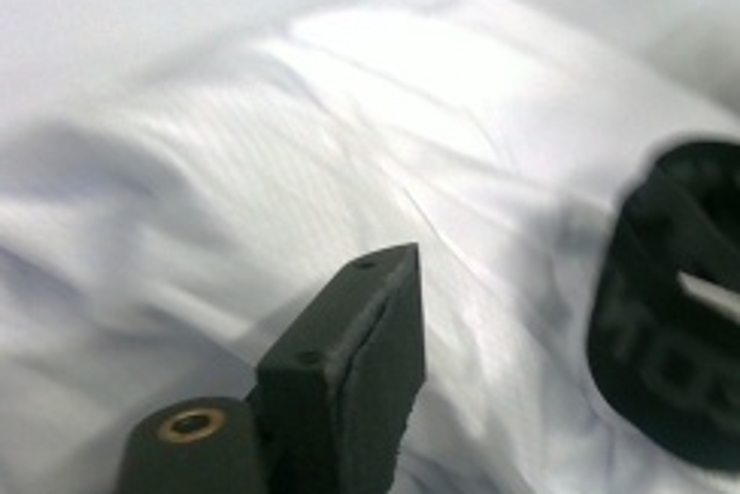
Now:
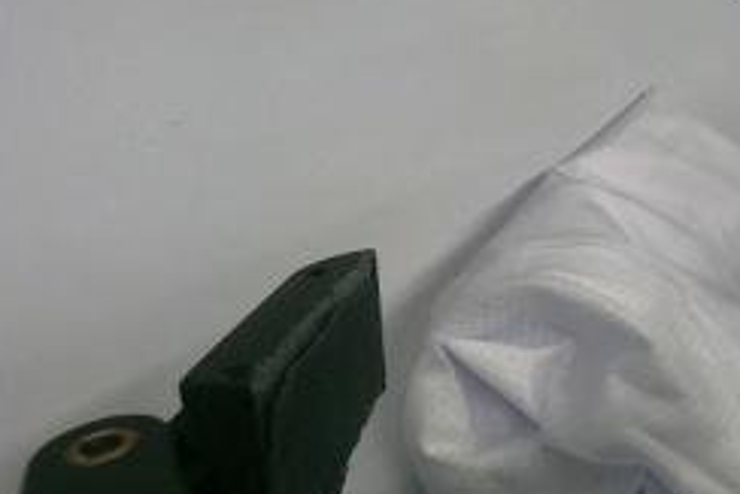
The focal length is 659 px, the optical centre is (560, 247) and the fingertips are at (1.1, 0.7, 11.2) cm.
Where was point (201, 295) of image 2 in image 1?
out of view
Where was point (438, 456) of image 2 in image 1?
out of view
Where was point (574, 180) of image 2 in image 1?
[279, 40]
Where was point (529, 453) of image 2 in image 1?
[71, 328]
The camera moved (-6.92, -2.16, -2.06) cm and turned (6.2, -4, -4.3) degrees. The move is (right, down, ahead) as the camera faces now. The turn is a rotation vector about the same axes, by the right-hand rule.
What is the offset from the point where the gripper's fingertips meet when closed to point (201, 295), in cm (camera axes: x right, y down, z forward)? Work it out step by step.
Same point in image 1: out of view, so can't triangulate
Estimated depth ≈ 14.6 cm
Right of the camera = (x − centre x) × depth / focal length = (201 − 560) × 14.6 / 659 = -8.0 cm
Down from the camera = (y − centre y) × depth / focal length = (295 − 247) × 14.6 / 659 = 1.1 cm
Offset = (right, down, depth) − fingertips = (-8.0, 1.1, 14.6) − (1.1, 0.7, 11.2) = (-9.1, 0.4, 3.4) cm
Would the fingertips close on that exact spot? no
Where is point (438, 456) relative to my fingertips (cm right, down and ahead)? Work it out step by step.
Same point in image 1: out of view, so can't triangulate
Estimated depth ≈ 12.9 cm
Right of the camera = (x − centre x) × depth / focal length = (438 − 560) × 12.9 / 659 = -2.4 cm
Down from the camera = (y − centre y) × depth / focal length = (456 − 247) × 12.9 / 659 = 4.1 cm
Offset = (right, down, depth) − fingertips = (-2.4, 4.1, 12.9) − (1.1, 0.7, 11.2) = (-3.5, 3.4, 1.7) cm
Would the fingertips close on that exact spot? no
